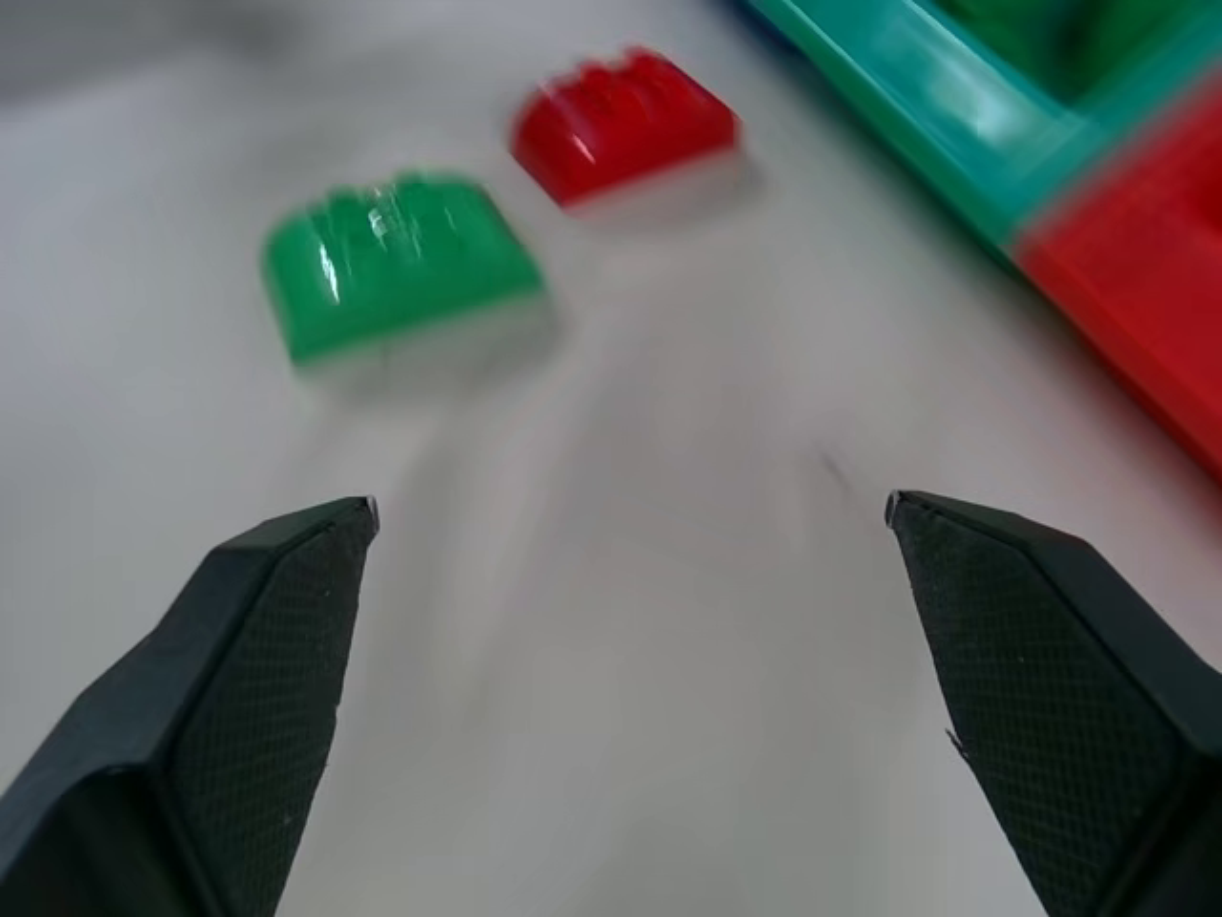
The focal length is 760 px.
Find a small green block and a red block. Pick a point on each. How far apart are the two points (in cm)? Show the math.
Small green block: at (379, 258), depth ≈ 17.0 cm
Red block: at (600, 128), depth ≈ 20.7 cm
Gap in the image plane ≈ 6.7 cm
Depth gap = 20.7 - 17.0 = 3.7 cm
Distance = √(gap in the image plane² + depth gap²) = √(6.7² + 3.7²) = 7.7 cm
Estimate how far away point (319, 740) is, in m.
0.081
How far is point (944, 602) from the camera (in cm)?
9.0
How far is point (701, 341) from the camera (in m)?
0.182
